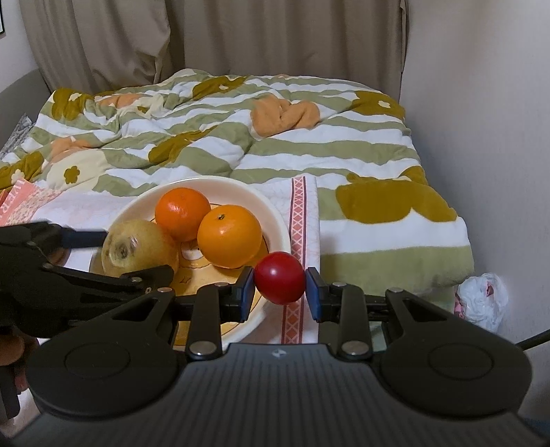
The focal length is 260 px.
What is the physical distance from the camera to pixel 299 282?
5.37 inches

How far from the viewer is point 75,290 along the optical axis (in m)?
0.108

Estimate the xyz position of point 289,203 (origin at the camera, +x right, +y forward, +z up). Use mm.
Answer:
(17, 303, 23)

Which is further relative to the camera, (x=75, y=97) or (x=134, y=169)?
(x=75, y=97)

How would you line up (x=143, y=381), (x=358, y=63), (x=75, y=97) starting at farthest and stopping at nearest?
(x=358, y=63) → (x=75, y=97) → (x=143, y=381)

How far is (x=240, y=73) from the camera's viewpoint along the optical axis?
1195 millimetres

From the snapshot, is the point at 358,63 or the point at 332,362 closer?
the point at 332,362

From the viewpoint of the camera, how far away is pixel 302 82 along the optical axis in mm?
980

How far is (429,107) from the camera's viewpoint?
0.763 m

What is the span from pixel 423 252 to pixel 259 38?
1.194 metres

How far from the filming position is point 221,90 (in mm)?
979

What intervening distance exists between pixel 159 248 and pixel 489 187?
0.708 meters

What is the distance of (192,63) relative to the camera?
111.7 cm

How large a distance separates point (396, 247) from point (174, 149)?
604 mm

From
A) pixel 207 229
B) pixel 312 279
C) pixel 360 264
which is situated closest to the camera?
pixel 312 279

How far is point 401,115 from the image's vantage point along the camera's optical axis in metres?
0.821

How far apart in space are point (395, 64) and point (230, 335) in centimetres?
124.5

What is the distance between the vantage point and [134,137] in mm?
750

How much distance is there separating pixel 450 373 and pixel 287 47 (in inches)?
52.27

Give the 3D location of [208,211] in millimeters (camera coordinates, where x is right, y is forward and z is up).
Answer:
(-65, 251, 12)

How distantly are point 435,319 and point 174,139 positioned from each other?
763mm

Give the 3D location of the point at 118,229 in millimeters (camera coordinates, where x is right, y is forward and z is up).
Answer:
(-134, 195, -7)

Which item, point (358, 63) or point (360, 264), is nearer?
point (360, 264)
